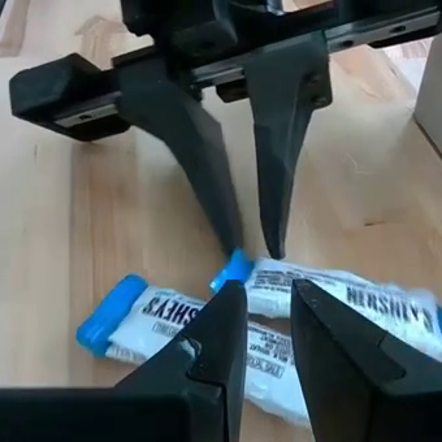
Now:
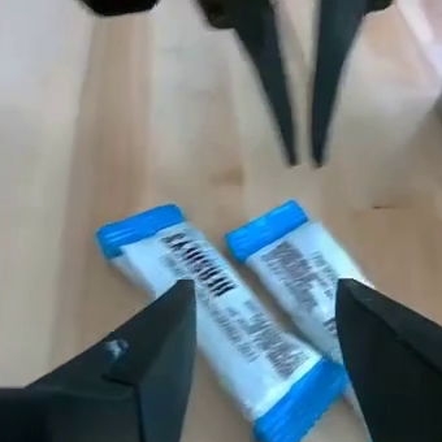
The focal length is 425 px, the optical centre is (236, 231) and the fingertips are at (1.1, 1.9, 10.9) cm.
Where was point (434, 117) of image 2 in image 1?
[414, 127]
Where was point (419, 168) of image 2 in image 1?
[406, 178]
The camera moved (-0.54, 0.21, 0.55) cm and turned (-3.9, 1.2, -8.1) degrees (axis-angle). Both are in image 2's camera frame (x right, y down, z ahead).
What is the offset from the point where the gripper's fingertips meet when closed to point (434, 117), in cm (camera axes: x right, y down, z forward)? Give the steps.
Match in image 1: (414, 127)
Lens distortion: small, but the parallax is too slight for a reliable depth
Depth by eye ≈ 23.3 cm
Right of the camera ≈ 11.0 cm
Down from the camera ≈ -6.3 cm
Offset = (right, down, depth) - fingertips = (11.0, -6.3, 23.3) - (1.1, 1.9, 10.9) = (9.9, -8.2, 12.4) cm
Would the fingertips close on that exact spot? no
